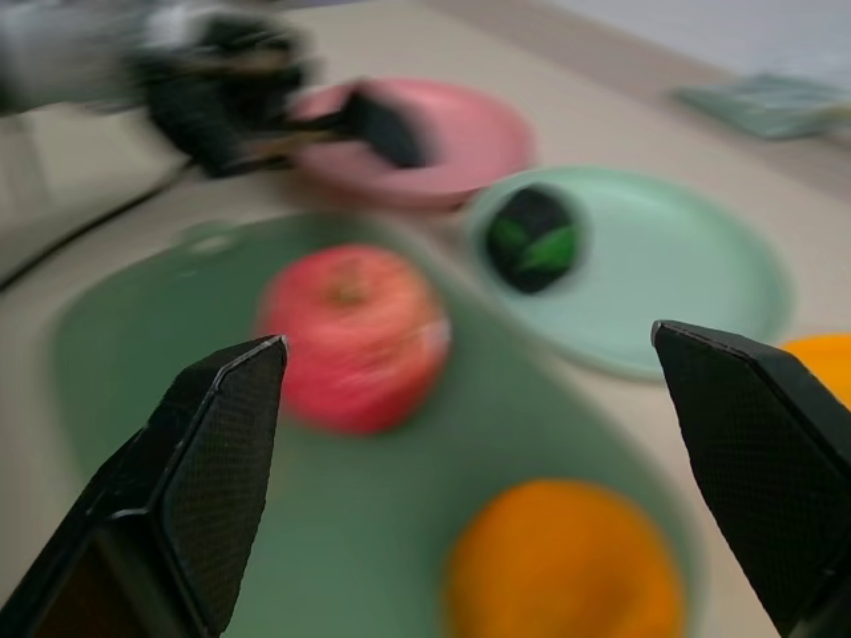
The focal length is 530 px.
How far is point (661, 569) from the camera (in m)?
0.157
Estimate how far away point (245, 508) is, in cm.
7.8
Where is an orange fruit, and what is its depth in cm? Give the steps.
Pixel: (567, 572)
Edges: (450, 558), (670, 558)
Size in pixels = 670 - 450 = 220 px
Real size: about 6.9 cm
Distance = focal length * real size / size in pixels = 530 * 6.9 / 220 = 16.6 cm
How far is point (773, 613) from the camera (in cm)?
6.8
